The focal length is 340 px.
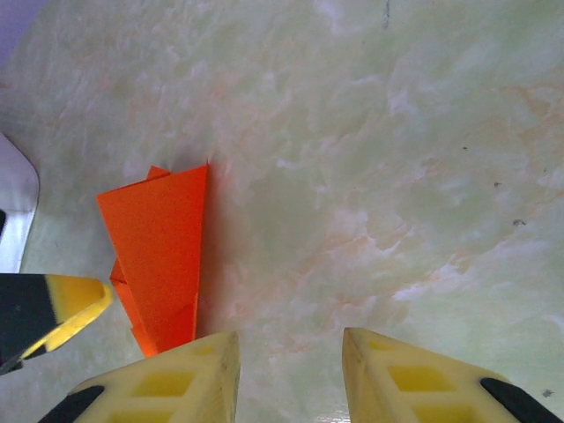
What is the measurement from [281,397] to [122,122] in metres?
0.292

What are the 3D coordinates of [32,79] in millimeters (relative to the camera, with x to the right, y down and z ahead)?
(-365, -192, 491)

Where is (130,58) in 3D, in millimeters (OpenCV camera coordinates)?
(-154, -154, 342)

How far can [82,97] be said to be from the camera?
397 millimetres

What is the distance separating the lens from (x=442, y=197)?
0.170 m

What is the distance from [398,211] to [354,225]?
26 mm

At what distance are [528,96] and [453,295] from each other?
97 millimetres

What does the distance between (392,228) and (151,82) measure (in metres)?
0.262

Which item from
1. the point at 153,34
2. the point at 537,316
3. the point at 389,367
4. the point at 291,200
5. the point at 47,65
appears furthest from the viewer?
the point at 47,65

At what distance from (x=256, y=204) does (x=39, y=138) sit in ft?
1.315

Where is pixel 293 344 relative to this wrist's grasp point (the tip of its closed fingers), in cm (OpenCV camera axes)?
(0.4, 4.6, 12.2)

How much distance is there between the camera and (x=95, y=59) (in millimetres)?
385

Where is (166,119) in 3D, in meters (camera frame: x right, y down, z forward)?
(-0.104, -0.082, 0.301)

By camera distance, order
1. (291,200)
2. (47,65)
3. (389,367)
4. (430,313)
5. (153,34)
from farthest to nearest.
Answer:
(47,65) → (153,34) → (291,200) → (430,313) → (389,367)

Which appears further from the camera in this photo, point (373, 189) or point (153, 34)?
point (153, 34)

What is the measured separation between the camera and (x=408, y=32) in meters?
0.184

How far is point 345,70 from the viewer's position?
204 millimetres

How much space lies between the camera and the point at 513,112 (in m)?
0.154

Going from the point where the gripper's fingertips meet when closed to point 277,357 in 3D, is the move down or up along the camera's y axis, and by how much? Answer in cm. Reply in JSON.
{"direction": "down", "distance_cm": 5.8}

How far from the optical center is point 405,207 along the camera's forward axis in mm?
180

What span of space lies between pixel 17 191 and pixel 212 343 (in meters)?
0.482

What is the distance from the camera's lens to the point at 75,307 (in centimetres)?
23.8

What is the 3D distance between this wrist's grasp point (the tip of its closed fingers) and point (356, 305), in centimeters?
10.8

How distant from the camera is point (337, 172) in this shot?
204mm

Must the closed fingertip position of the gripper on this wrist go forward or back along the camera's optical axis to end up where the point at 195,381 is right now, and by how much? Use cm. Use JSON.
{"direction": "back", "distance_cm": 2.6}

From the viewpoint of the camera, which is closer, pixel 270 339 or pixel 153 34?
pixel 270 339
